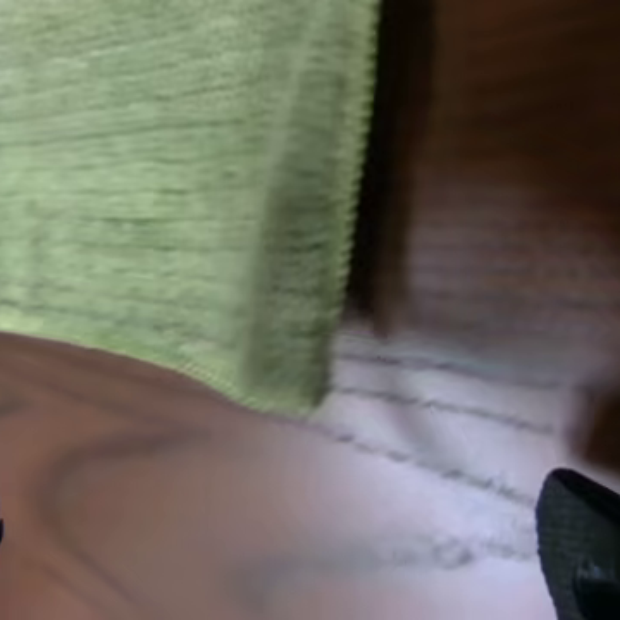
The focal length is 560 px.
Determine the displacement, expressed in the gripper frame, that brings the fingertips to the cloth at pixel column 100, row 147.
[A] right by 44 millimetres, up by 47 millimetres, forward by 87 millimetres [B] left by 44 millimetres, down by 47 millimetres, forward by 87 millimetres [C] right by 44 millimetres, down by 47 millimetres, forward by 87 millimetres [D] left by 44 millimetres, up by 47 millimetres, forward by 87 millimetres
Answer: D
